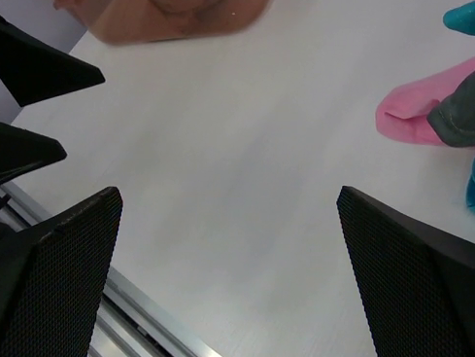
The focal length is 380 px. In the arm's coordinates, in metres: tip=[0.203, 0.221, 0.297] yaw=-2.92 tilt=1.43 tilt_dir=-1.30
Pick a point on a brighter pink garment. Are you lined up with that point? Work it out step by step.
Brighter pink garment: at (401, 113)
Where the gripper would land, going straight down: (337, 307)
Error right in the image ≈ 0.104 m
Error up in the image ≈ 0.191 m
Image right, in the arm's axes = (cos(yaw), sin(yaw)) = (cos(-2.92), sin(-2.92)) = (-0.976, -0.220)
Image up, in the arm's axes = (-sin(yaw), cos(yaw)) = (0.220, -0.976)
Move = error right × image right + error up × image up = 0.104 × (-0.976, -0.220) + 0.191 × (0.220, -0.976) = (-0.059, -0.209) m
Goal = tip + move = (0.203, 0.221) + (-0.059, -0.209) = (0.144, 0.012) m
Length of the move = √((-0.059)² + (-0.209)²) = 0.217 m
Lined up (within 0.02 m)? 0.217 ≥ 0.02, so no
